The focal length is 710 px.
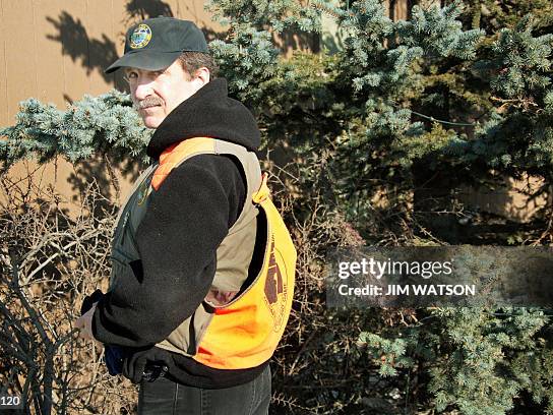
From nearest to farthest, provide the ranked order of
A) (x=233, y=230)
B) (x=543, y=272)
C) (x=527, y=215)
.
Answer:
(x=233, y=230)
(x=543, y=272)
(x=527, y=215)

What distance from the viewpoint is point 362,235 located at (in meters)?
4.47

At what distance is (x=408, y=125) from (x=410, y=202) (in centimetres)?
82

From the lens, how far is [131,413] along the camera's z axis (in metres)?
4.15

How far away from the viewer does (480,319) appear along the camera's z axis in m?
3.75

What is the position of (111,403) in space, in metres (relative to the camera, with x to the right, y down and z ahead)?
(-0.95, 1.12, 4.08)

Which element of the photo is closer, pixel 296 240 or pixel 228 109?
pixel 228 109

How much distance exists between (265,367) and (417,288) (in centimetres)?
244

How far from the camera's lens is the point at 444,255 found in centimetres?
427

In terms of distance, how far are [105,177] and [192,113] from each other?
307 centimetres

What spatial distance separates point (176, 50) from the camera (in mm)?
1869

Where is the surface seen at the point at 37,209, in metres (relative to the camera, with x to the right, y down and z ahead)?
(-1.35, 0.01, 4.00)

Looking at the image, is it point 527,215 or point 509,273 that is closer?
point 509,273

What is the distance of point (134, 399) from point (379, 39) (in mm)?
2488

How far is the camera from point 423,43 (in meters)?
3.86

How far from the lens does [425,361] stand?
407 centimetres

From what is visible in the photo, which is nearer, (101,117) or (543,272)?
(101,117)

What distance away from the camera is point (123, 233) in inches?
71.9

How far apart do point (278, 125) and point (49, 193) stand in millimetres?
1464

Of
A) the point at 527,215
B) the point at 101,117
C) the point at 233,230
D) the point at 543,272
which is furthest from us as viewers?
the point at 527,215

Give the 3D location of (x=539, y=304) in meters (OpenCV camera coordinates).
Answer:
(1.52, 0.56, 4.12)

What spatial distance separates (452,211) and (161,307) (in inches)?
125

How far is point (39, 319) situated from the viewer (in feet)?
12.7
